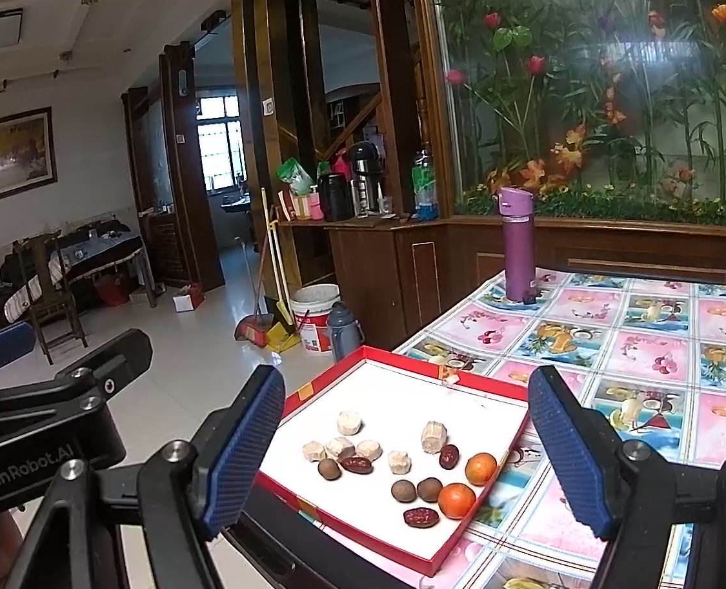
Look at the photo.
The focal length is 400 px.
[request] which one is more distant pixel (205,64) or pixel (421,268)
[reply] pixel (205,64)
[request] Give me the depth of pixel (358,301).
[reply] ~2.04 meters
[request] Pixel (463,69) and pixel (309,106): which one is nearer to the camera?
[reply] pixel (463,69)
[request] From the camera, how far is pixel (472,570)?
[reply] ~0.26 meters
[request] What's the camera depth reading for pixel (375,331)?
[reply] ~2.04 meters
